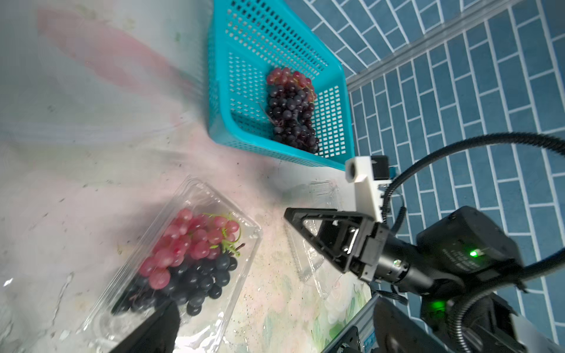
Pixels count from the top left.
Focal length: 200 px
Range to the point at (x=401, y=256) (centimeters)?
22.6
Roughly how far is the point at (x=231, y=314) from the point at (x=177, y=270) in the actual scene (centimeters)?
14.2
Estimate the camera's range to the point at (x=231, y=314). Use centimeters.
31.4
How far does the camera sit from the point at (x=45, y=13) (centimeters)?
21.6
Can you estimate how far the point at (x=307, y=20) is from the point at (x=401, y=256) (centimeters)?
55.1
